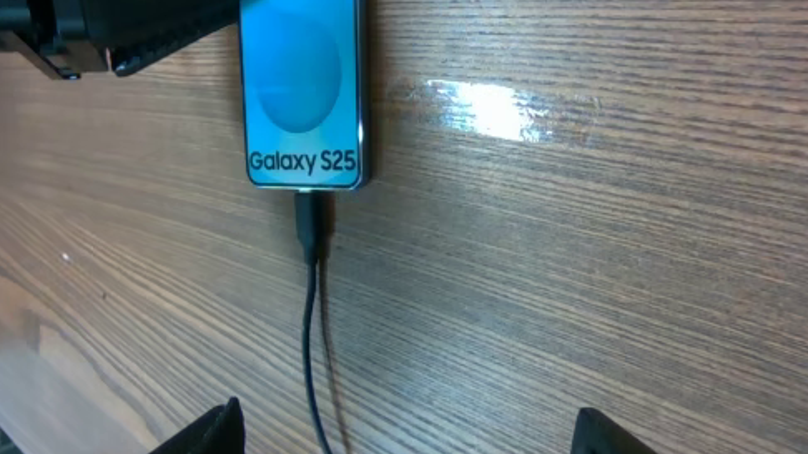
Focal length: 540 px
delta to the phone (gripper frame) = left by 1.8 inches, then up by 1.9 inches, then forward by 6.8 inches
